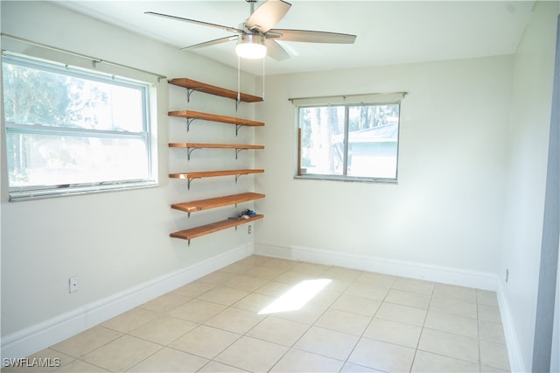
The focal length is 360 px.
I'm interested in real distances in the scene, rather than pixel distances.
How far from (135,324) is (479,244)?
3347 mm

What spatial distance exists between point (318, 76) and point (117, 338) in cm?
342

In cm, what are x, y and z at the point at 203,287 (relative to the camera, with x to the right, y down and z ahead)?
(-78, 102, 369)

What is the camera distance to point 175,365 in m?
2.33

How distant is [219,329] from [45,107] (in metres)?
2.03

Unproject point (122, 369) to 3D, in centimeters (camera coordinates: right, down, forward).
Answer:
(-99, 114, 228)

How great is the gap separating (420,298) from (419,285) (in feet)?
1.14

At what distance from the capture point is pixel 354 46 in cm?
337

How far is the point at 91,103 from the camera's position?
282cm

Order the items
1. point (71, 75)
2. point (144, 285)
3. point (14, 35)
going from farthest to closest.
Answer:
point (144, 285) > point (71, 75) > point (14, 35)

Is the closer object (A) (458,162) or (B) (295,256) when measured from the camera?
(A) (458,162)

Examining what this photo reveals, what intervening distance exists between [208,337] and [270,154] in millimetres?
2603

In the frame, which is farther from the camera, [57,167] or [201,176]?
[201,176]

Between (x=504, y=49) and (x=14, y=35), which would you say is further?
(x=504, y=49)

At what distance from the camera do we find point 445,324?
2949mm

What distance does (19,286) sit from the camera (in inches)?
92.5

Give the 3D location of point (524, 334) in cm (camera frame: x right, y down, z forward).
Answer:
(145, 88, 216)

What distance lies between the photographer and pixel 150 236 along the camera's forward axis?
3.32m

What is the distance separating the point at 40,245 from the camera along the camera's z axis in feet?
8.05

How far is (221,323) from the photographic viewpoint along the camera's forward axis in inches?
115

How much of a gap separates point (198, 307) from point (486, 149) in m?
3.16

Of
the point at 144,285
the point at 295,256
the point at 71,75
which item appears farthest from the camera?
the point at 295,256

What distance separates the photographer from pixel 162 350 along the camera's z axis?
2500 mm
